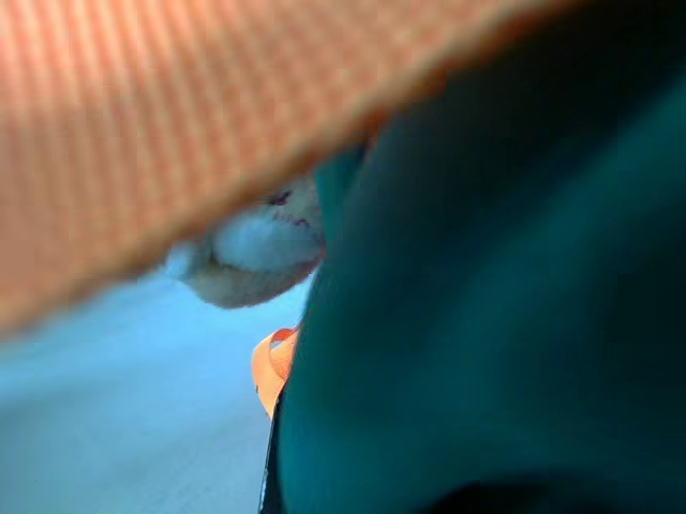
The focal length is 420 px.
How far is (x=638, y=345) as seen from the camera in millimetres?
64

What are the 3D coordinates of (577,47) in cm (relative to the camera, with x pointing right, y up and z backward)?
(2.6, 2.3, -4.5)

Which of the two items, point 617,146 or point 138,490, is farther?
point 138,490

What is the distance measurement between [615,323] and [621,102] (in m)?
0.035

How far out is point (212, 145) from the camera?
2.08 inches

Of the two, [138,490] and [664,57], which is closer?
[664,57]

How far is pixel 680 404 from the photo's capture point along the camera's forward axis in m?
0.063

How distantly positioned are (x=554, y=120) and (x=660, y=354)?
0.042 metres

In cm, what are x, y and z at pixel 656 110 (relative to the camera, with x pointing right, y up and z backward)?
(3.6, 1.7, -4.8)

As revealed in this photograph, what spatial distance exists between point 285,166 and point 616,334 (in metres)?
0.056

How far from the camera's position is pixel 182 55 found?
0.059m

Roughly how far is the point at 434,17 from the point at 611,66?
0.067 feet

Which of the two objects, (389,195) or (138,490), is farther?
(138,490)

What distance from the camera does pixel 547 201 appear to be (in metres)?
0.056

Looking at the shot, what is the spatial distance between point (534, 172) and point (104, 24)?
0.064 metres

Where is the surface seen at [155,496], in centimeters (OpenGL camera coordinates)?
(-9.1, -12.1, -21.1)

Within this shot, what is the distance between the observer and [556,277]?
0.063 metres

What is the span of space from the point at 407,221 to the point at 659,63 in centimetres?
3.4

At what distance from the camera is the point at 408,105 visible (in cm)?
5.3

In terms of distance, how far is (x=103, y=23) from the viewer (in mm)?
61

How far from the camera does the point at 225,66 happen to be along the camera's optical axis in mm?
56
